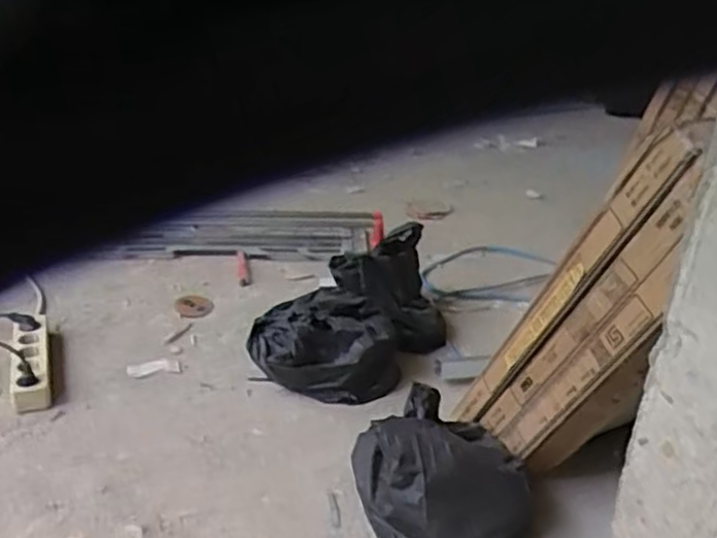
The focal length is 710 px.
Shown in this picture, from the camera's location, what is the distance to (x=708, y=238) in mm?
497

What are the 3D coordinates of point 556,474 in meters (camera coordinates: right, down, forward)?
(0.284, 0.294, 1.015)

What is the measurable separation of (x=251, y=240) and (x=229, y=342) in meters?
0.36

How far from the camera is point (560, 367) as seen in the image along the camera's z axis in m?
0.86

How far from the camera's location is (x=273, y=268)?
1.61 metres

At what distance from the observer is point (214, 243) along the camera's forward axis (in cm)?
161.4

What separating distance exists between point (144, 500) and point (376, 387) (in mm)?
398

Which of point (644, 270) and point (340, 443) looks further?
point (340, 443)

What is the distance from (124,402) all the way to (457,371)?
0.56 m

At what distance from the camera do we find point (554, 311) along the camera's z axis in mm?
858

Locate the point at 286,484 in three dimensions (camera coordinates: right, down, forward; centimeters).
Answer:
(-10.2, 30.9, 101.4)

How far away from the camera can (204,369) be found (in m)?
1.23

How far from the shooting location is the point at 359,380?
3.774 feet

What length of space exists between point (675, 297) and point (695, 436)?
106 millimetres

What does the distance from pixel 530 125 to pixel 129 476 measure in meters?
1.81

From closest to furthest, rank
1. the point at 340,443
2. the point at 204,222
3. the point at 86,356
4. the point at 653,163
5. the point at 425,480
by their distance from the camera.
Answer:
the point at 653,163
the point at 425,480
the point at 340,443
the point at 86,356
the point at 204,222

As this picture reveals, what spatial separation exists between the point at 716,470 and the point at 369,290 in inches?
32.44

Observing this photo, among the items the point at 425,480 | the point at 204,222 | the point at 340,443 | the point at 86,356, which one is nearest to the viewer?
the point at 425,480

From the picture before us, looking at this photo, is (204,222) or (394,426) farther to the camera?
(204,222)

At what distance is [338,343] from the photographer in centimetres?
114.4

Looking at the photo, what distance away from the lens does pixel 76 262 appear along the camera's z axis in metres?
1.42

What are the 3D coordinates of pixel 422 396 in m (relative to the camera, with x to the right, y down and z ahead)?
(0.093, 0.184, 1.024)

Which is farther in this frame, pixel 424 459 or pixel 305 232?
pixel 305 232
